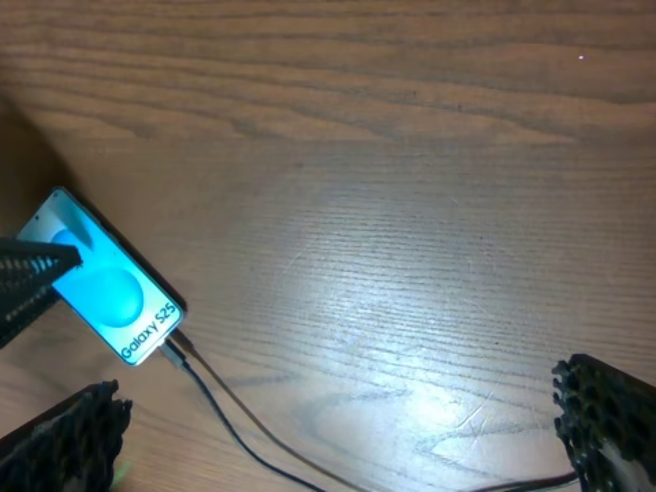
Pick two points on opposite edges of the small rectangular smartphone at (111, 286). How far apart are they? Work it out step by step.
True size ~ 14.5 cm
Endpoints: (36, 212), (163, 338)
Size in the image = sqrt((163 - 36)**2 + (338 - 212)**2) = 179 px
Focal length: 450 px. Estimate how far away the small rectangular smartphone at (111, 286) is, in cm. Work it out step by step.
Depth = focal length * true size / size in the image = 450 * 14.5 / 179 = 36.5 cm
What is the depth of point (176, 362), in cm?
36.9
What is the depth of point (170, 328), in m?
0.35
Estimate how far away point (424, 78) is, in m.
0.26
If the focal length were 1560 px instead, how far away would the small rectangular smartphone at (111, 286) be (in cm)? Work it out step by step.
Depth = focal length * true size / size in the image = 1560 * 14.5 / 179 = 126.4 cm
